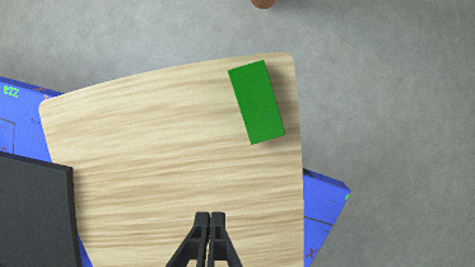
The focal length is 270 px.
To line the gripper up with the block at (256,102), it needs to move 3 cm right.
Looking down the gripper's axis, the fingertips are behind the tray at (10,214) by 11 cm.
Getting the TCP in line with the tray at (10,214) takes 29 cm left and 7 cm down.
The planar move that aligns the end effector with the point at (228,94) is 1 cm right and 6 cm up.
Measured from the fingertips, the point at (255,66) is 13 cm away.
